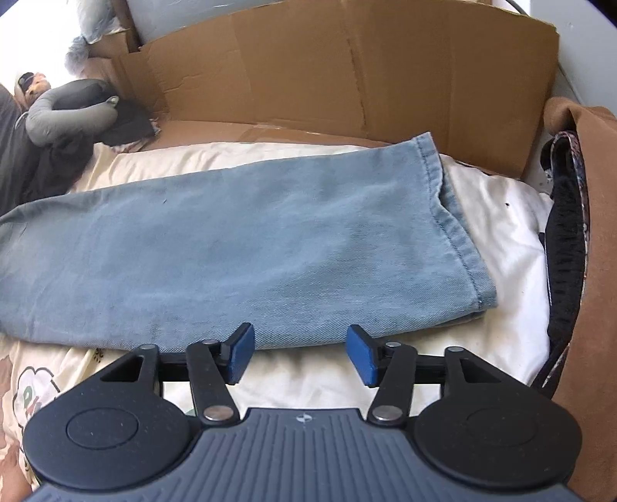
Which has the larger distance to the camera, the cream bedding seen at (498, 216) or the cardboard wall seen at (347, 70)?
Answer: It would be the cardboard wall.
The spot at (125, 147) and the jeans seen at (231, 247): distance?
Answer: Roughly 463 mm.
What distance is the jeans seen at (231, 247) from the camera at?
Answer: Depth: 272 mm.
So which is further, the spot at (260, 279) or the spot at (256, 132)?
Answer: The spot at (256, 132), by depth.
